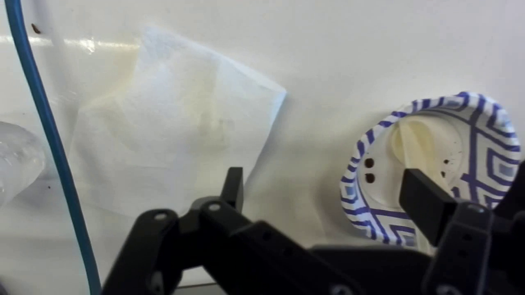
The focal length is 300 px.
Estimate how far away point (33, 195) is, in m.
0.288
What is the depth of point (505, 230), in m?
0.111
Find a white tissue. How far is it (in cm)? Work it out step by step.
Pixel: (163, 134)
Endpoints: (92, 100), (250, 172)
Size in pixels = sqrt((250 - 92)^2 + (172 - 100)^2) = 174 px
Real size ≈ 14.9 cm
Distance = focal length * real size / size in pixels = 300 * 14.9 / 174 = 25.7 cm
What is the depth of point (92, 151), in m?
0.272
